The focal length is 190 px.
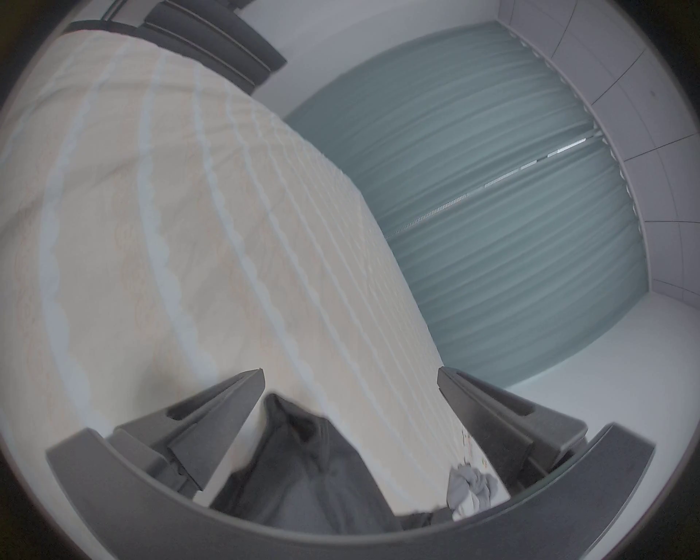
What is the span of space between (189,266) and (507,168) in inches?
70.03

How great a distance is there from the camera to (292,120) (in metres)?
1.536

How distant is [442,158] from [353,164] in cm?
71.1

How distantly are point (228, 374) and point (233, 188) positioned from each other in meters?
0.192

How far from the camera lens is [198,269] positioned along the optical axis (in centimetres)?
11.9

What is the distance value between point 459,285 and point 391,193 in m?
0.871

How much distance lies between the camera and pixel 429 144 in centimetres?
119.7

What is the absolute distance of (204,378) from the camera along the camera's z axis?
0.092 meters

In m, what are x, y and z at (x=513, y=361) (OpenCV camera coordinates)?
(1.402, 0.705, 1.211)

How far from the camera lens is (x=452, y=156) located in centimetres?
115.4

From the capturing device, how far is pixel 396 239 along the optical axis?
1.408 metres

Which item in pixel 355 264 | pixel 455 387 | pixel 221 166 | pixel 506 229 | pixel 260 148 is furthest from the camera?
pixel 506 229

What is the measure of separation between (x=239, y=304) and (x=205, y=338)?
41mm

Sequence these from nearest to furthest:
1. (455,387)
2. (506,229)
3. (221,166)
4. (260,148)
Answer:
(455,387)
(221,166)
(260,148)
(506,229)

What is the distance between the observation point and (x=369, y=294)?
1.382 feet

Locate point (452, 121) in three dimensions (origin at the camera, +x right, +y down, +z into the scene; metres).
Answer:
(0.807, -1.241, 1.092)

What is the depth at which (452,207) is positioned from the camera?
4.008 feet

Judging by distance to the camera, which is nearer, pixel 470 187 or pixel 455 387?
pixel 455 387

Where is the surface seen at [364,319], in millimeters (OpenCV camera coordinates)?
(27, 72, 335)

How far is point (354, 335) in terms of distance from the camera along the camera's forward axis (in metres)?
0.280

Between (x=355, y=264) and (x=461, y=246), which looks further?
(x=461, y=246)

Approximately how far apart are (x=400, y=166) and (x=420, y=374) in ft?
4.658

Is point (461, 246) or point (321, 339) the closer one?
point (321, 339)
